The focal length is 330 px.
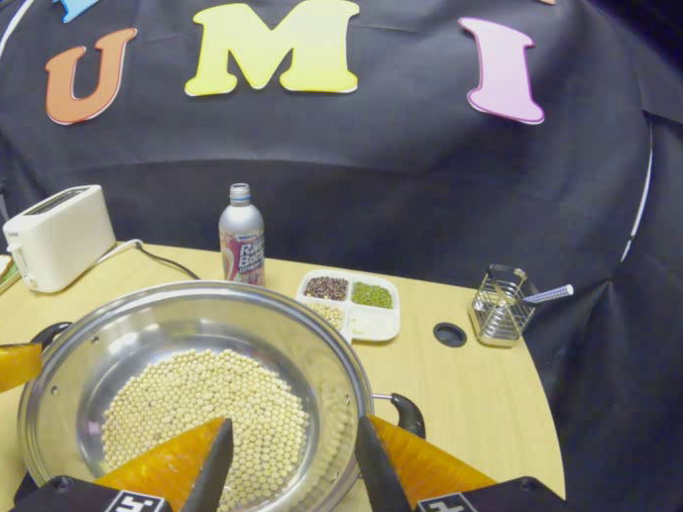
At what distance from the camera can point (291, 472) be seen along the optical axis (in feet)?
0.59

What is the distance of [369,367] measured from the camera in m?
0.36

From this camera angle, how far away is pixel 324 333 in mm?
238

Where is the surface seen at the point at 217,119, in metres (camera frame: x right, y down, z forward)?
(-0.230, -0.321, 0.550)

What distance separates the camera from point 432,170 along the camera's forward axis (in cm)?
57.5

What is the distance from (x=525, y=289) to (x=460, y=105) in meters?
0.39

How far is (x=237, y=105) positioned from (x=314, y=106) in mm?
150

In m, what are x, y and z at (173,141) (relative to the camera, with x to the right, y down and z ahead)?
(-0.336, -0.292, 0.567)

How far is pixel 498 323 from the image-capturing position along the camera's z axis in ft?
1.31

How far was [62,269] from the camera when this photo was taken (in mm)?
413

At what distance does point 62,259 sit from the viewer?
0.41m

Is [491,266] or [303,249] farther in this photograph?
[303,249]

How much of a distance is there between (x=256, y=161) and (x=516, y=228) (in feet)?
1.80

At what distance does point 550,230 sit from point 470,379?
43.8 centimetres

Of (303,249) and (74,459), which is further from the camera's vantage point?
(303,249)

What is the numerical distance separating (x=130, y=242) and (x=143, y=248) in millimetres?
37

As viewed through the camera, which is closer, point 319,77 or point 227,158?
point 319,77

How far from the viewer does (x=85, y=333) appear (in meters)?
0.20

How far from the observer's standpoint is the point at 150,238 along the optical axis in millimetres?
676

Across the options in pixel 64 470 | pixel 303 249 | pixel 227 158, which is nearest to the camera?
pixel 64 470

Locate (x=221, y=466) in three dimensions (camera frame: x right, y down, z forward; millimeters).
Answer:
(-44, 91, 90)

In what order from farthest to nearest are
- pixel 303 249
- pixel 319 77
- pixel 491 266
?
pixel 303 249
pixel 319 77
pixel 491 266

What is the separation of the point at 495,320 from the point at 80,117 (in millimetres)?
986
